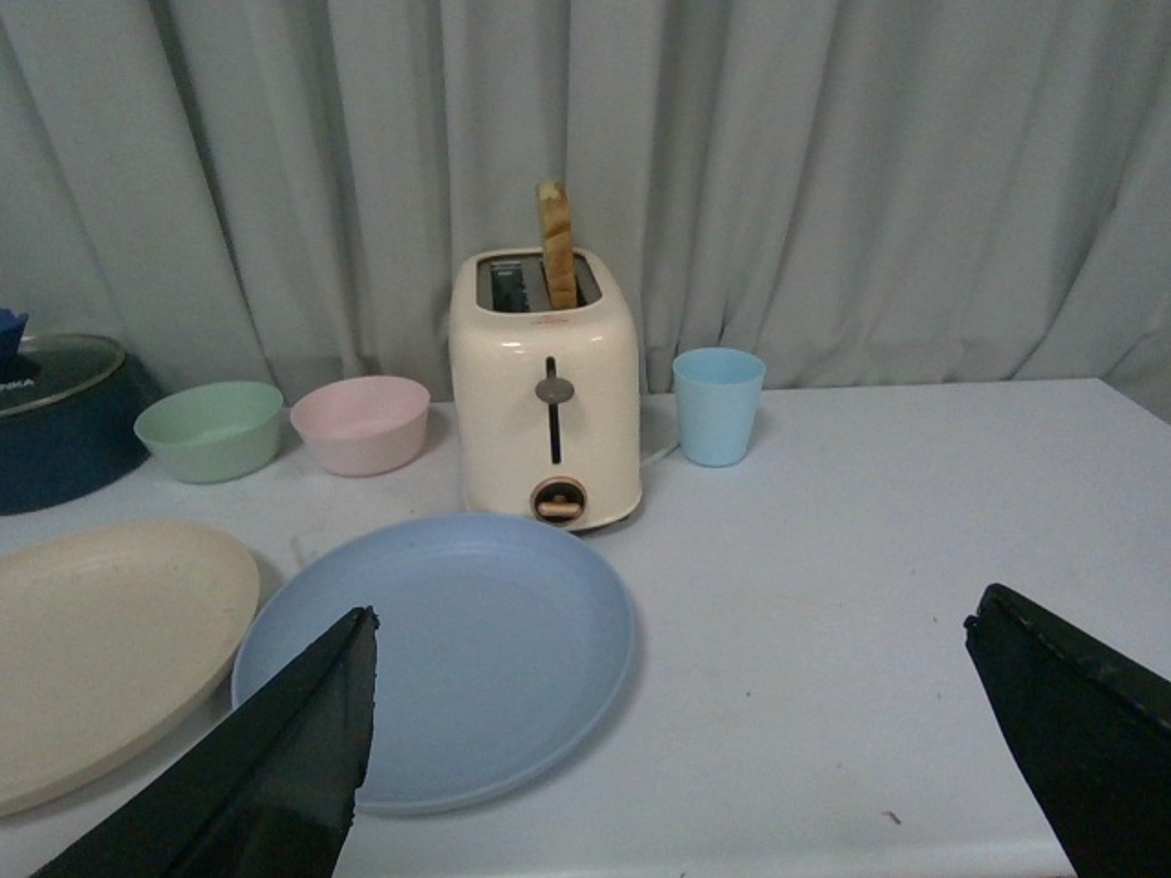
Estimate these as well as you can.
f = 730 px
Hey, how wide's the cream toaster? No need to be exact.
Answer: Approx. 13 centimetres.
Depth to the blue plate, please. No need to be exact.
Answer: Approx. 47 centimetres.
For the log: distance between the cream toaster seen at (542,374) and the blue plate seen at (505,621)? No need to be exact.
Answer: Approx. 16 centimetres.
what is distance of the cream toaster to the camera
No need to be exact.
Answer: Approx. 47 centimetres.
